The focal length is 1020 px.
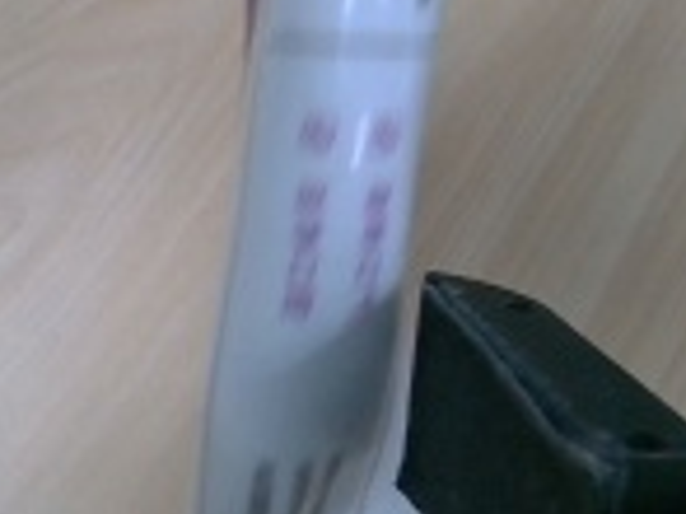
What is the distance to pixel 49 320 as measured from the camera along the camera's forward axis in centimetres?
22.2

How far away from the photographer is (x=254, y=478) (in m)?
0.116

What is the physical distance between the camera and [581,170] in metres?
0.303

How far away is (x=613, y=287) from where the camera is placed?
0.285m

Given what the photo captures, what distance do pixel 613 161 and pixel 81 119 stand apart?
0.489 ft

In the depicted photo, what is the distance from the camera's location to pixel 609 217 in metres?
0.297

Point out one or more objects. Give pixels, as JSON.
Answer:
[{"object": "tube", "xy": [333, 198]}]

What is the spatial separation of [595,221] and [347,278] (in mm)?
194

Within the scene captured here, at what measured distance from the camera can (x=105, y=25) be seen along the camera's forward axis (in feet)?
0.890

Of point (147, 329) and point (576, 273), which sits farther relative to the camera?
point (576, 273)

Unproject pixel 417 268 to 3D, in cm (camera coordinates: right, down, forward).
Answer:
(1.7, 0.3, 26.6)

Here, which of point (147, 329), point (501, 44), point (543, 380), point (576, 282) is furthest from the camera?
point (501, 44)

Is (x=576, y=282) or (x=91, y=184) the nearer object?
(x=91, y=184)

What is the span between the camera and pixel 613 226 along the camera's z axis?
0.296 metres

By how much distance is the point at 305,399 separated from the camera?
4.56 inches

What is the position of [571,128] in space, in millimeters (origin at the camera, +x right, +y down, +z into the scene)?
(61, -36, 310)

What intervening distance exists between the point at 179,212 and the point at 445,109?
0.088 metres

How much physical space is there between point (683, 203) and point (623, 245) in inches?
1.07
